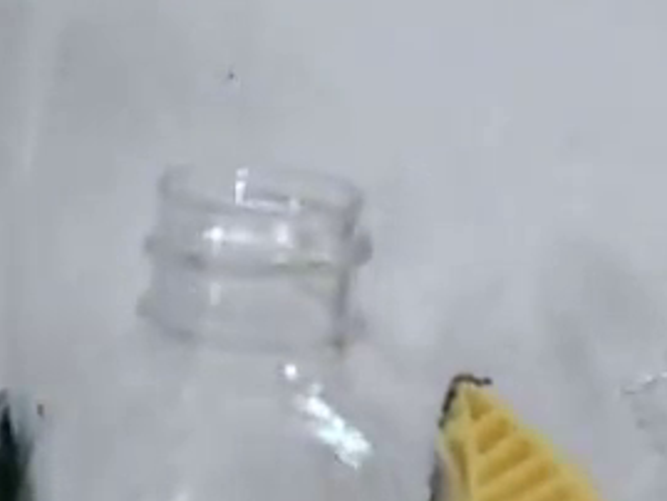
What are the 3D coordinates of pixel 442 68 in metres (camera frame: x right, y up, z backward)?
(0.021, 0.035, -0.222)

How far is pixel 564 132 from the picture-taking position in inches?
8.85

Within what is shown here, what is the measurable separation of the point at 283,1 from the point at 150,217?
0.163ft

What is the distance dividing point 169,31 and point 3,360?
7.0cm

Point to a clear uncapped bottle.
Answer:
[251,281]

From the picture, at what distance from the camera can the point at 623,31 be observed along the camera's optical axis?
231 mm

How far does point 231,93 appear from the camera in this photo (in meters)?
0.21

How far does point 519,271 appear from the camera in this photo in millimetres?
219

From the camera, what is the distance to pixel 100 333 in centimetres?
20.2

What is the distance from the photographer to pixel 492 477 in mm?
113

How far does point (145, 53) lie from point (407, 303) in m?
0.07

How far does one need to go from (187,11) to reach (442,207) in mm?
61

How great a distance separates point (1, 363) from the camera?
7.76 inches

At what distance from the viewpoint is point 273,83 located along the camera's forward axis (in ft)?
0.70

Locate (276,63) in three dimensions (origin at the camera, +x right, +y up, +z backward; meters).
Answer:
(-0.011, 0.036, -0.214)
